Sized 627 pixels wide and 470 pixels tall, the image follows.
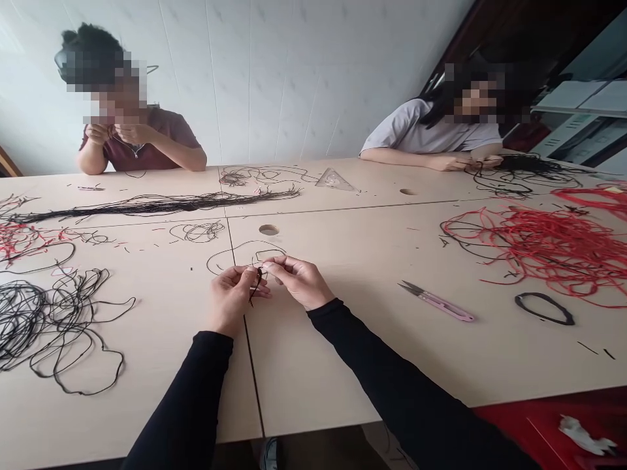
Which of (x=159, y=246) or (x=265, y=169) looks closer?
(x=159, y=246)

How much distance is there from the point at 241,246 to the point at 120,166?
2.602 feet

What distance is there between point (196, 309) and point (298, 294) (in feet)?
0.576

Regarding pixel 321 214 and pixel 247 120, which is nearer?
pixel 321 214

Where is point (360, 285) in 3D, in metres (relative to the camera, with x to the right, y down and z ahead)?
(0.078, 0.123, 0.433)

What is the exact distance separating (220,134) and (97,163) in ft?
4.002

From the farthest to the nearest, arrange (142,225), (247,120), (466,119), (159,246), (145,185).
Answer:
(247,120), (466,119), (145,185), (142,225), (159,246)

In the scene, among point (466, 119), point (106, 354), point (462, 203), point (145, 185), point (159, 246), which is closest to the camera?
point (106, 354)

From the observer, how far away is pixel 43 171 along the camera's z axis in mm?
1020

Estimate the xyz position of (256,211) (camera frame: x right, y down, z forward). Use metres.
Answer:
(-0.157, -0.089, 0.573)

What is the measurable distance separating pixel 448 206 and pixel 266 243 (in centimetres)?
56.5

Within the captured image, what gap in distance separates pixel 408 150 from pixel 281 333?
3.810 feet

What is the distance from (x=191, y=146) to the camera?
2.324 ft

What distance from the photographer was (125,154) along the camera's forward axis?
630mm

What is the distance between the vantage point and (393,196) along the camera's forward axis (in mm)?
776

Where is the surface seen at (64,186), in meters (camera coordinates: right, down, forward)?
(-0.903, -0.247, 0.511)

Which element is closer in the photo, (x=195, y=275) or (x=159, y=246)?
(x=195, y=275)

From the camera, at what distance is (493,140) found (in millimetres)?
1166

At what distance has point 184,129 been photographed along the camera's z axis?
27.41 inches

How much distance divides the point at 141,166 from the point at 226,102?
3.773ft

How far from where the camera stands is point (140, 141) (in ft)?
1.761

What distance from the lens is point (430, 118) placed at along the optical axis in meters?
1.021

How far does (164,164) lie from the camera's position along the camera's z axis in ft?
2.275
